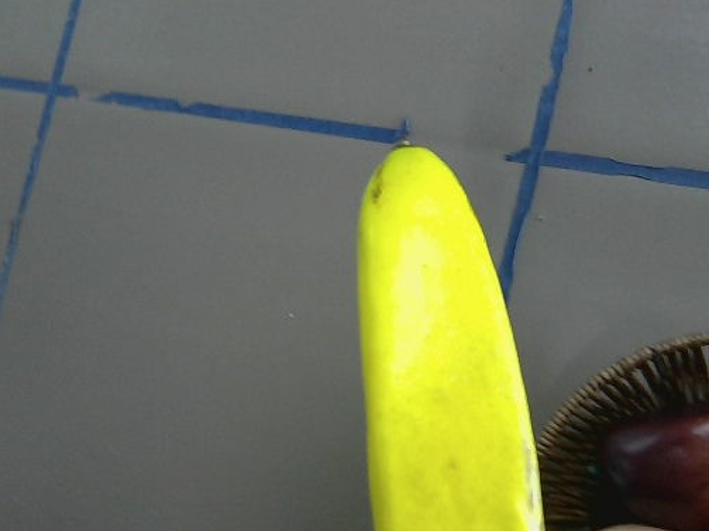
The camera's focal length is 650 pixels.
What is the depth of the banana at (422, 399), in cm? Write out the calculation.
True size ≈ 3.6 cm
Edges: (365, 404), (524, 391)
Size in pixels = √((524 − 365)² + (404 − 391)²) = 160 px
Depth = focal length × true size / size in pixels = 650 × 3.6 / 160 = 14.6 cm
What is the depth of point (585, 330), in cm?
38.5
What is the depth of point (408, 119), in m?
0.43
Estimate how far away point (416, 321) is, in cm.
14.6
